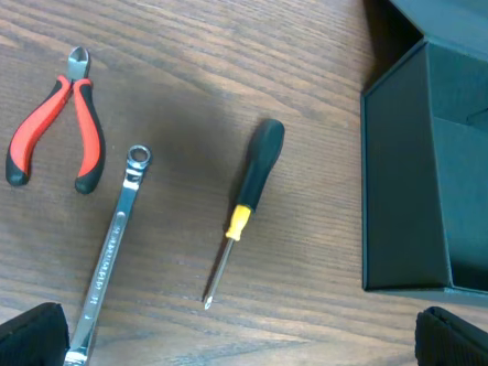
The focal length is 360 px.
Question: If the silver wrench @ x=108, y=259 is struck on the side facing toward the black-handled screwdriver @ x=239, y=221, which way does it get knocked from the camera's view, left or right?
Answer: left

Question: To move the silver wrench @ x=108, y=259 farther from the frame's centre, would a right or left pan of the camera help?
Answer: right

